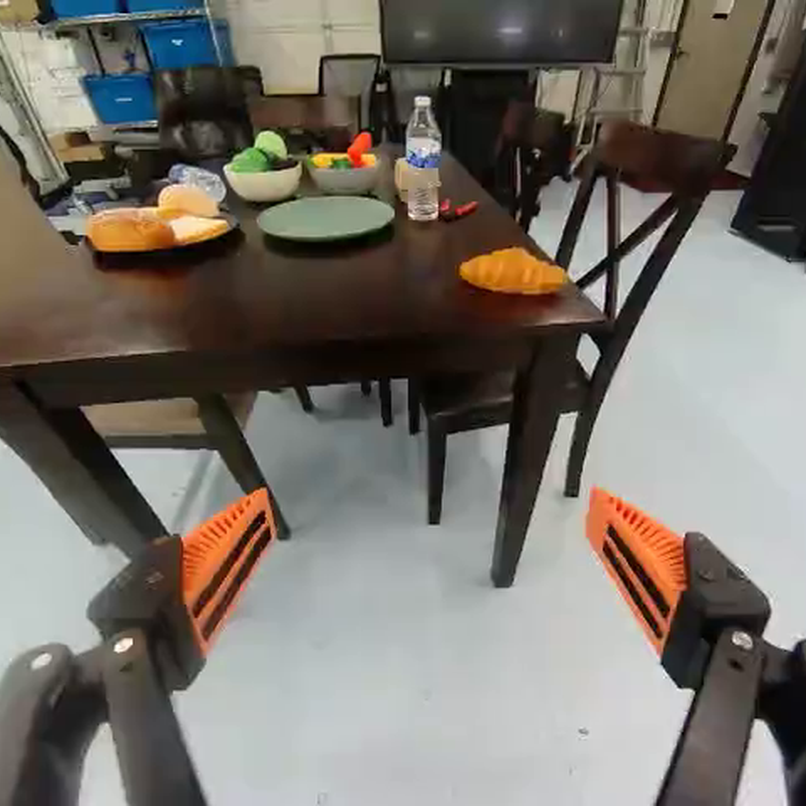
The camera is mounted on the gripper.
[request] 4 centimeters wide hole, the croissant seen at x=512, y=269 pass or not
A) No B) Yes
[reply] A) No
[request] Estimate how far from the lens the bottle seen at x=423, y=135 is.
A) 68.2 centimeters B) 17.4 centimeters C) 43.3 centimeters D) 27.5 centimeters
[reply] A) 68.2 centimeters
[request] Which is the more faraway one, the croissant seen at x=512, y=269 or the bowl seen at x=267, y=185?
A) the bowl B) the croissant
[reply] A) the bowl
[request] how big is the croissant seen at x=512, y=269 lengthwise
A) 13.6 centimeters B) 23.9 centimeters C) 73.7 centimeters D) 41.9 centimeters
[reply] A) 13.6 centimeters
